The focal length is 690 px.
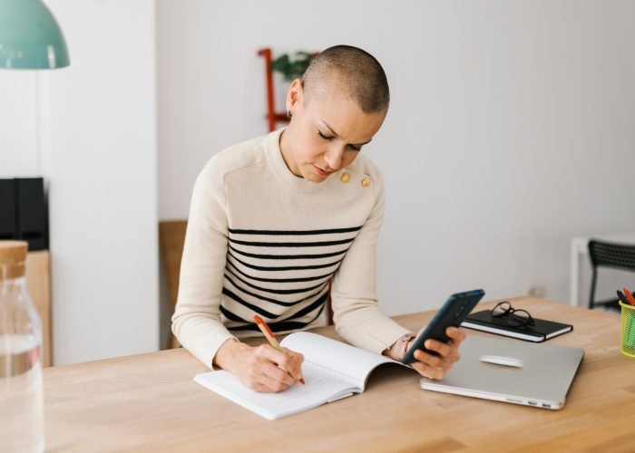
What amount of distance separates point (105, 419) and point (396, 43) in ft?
9.92

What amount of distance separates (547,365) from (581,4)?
3.74 metres

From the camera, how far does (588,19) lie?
4496mm

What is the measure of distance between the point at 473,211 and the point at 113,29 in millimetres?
2332

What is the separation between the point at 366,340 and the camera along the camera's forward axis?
1538 millimetres

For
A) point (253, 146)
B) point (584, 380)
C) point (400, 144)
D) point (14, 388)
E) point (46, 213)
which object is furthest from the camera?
point (400, 144)

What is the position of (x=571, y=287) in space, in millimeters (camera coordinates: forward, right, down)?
(4184, 1535, 369)

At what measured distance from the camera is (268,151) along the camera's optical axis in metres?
1.63

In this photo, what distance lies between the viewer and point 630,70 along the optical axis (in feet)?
15.6

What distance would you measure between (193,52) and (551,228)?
8.60 feet

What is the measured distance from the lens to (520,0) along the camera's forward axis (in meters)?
4.16

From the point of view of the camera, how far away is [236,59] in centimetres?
330

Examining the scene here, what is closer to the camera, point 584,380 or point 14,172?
point 584,380

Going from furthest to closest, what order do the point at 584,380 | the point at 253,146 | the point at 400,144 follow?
the point at 400,144
the point at 253,146
the point at 584,380

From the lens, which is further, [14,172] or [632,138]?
[632,138]

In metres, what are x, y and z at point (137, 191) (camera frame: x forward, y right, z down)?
(2.89, -0.75, -0.15)

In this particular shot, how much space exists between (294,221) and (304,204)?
1.9 inches

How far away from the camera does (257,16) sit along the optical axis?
3314 millimetres

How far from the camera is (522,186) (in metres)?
4.34

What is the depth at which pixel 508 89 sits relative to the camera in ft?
13.8

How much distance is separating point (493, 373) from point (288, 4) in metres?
2.53

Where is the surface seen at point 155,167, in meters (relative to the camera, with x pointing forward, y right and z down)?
(2.91, -0.68, -0.25)
